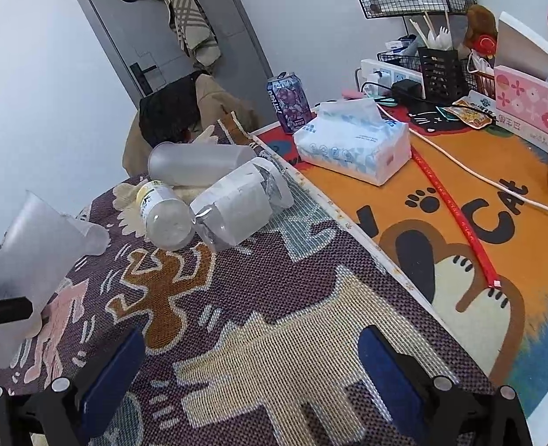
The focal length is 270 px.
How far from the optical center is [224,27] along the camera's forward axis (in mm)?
1374

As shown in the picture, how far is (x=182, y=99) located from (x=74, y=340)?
859mm

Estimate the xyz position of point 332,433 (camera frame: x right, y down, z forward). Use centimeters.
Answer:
(4.1, 13.1, 13.0)

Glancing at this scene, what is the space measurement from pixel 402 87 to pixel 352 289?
47.2 centimetres

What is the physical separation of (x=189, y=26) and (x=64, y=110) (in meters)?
0.928

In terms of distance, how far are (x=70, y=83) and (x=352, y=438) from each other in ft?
6.404

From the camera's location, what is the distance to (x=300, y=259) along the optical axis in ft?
0.828

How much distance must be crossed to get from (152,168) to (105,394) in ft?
1.405

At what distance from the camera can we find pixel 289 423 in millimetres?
143

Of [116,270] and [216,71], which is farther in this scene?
[216,71]

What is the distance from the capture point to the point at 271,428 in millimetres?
142

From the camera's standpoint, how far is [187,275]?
11.30 inches

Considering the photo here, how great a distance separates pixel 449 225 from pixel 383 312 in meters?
0.128

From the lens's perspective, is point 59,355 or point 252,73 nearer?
point 59,355

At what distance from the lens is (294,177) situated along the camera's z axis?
1.208 feet

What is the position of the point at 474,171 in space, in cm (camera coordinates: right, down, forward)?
(26.1, -7.4, 27.6)

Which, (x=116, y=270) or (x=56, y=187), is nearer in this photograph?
(x=116, y=270)

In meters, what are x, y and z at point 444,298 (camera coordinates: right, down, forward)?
(0.140, 0.057, 0.181)

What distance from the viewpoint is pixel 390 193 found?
0.295m

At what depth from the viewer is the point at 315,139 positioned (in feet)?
1.135

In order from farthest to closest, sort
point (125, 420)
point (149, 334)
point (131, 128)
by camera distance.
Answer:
1. point (131, 128)
2. point (149, 334)
3. point (125, 420)

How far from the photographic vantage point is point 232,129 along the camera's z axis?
519 millimetres

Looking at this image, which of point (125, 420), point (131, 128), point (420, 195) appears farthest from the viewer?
point (131, 128)
